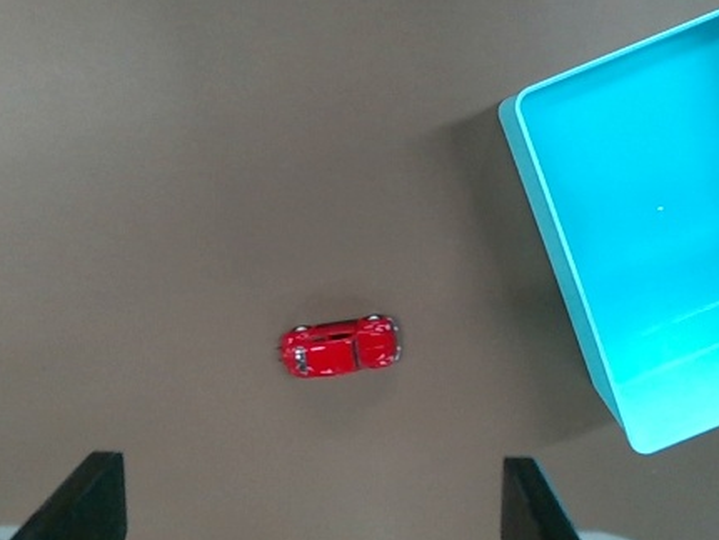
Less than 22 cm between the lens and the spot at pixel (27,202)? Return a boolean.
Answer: false
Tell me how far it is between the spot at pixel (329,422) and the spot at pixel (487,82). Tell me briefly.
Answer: Roughly 29.7 cm.
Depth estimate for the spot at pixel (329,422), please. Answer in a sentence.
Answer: Its depth is about 53.6 cm.
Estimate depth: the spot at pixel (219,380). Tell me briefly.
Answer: Depth: 51.9 cm.
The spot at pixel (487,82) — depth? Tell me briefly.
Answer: Somewhere near 47.2 cm.
